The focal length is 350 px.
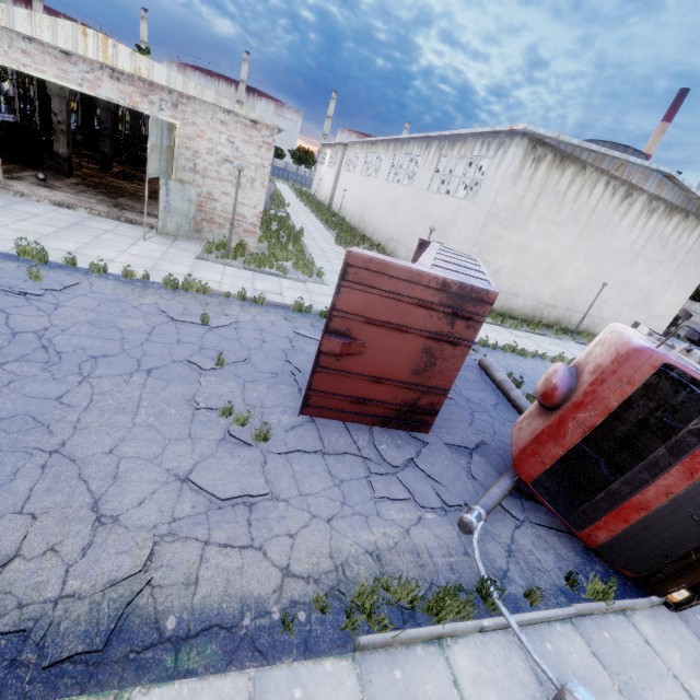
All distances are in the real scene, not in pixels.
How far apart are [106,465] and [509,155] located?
17962mm

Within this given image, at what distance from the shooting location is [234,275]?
40.3 feet

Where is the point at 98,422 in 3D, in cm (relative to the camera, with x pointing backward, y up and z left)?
(-498, -104, 357)

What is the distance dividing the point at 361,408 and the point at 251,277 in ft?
26.4

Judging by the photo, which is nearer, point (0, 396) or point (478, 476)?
point (0, 396)

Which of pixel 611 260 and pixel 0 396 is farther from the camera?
pixel 611 260

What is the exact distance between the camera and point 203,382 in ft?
20.9

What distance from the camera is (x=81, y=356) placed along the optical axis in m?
6.13

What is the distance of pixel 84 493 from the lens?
159 inches

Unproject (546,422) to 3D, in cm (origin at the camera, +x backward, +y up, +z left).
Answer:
(-587, -122, -329)

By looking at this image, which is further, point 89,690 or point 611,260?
point 611,260

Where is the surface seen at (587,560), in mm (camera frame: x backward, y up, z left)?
(-5453, -3280, -3706)

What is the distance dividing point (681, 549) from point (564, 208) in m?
16.7

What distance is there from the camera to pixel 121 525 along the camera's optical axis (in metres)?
3.86

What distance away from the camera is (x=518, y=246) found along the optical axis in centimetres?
1745

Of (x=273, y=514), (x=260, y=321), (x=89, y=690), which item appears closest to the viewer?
(x=89, y=690)

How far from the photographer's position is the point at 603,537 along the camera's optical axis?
5.21 m

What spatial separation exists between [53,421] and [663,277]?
28.2m

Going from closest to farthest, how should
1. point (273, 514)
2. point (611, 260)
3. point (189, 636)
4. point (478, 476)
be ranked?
point (189, 636)
point (273, 514)
point (478, 476)
point (611, 260)

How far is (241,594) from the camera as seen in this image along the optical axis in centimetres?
362

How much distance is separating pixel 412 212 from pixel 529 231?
8.37 m

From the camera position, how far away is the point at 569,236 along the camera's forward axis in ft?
58.6

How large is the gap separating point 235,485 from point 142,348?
12.6 ft
